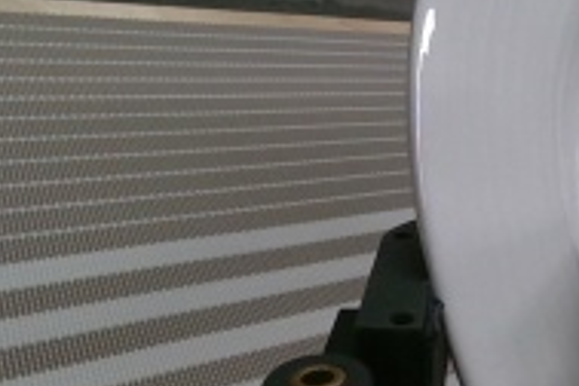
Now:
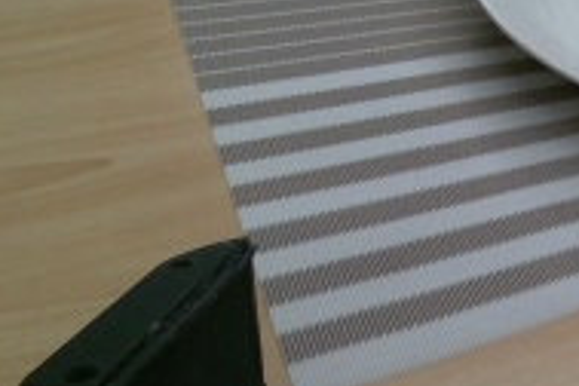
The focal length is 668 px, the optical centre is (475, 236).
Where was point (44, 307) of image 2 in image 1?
out of view
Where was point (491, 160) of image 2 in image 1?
out of view
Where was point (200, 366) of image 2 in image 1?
on the gripper
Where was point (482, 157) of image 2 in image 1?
out of view
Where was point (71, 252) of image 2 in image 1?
out of view
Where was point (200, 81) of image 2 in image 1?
out of view
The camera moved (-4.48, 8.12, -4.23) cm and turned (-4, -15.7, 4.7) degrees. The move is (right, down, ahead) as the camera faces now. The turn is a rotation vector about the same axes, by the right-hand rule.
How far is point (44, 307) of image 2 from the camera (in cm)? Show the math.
Same point in image 1: out of view, so can't triangulate
Depth ≈ 20.7 cm
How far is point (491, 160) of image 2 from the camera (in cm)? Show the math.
Same point in image 1: out of view, so can't triangulate
Depth ≈ 28.1 cm
